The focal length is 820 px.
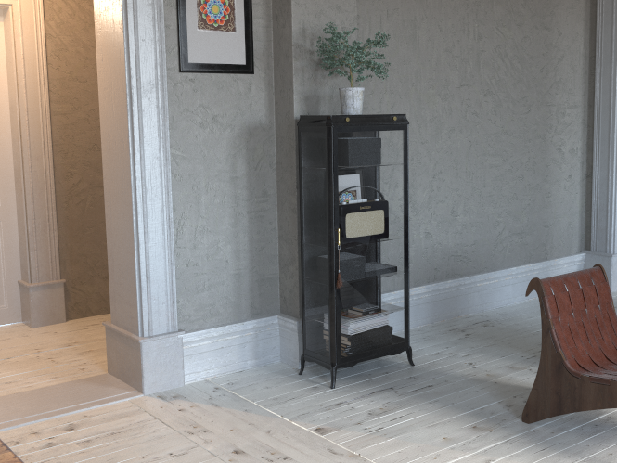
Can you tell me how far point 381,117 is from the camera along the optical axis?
14.7 ft

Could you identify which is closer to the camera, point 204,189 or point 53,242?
point 204,189

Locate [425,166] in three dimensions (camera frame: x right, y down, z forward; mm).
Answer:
(794, -442, 5535)

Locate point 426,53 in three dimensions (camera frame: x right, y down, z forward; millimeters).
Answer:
(786, -1190, 5429)

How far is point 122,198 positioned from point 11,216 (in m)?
1.88

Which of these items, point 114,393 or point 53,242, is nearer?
point 114,393

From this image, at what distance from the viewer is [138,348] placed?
444 cm

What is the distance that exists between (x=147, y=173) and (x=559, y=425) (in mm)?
2422

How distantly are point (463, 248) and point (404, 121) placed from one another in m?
1.59

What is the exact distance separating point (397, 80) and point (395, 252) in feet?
4.27

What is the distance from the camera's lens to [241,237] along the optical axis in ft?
15.6

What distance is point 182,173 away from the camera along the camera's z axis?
4494mm

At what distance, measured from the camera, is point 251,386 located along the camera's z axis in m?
4.54

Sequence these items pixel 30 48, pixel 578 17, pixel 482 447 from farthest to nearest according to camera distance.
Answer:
pixel 578 17, pixel 30 48, pixel 482 447

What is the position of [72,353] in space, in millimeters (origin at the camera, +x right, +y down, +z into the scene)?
(-1466, 758, 5287)

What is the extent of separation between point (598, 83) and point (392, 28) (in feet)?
6.97

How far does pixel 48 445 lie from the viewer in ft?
12.6

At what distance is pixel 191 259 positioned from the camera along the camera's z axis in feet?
15.0

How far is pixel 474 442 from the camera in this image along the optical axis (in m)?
3.68

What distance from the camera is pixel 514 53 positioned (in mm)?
5937

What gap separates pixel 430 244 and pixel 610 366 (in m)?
2.09

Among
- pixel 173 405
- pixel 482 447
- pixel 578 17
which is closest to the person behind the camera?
pixel 482 447
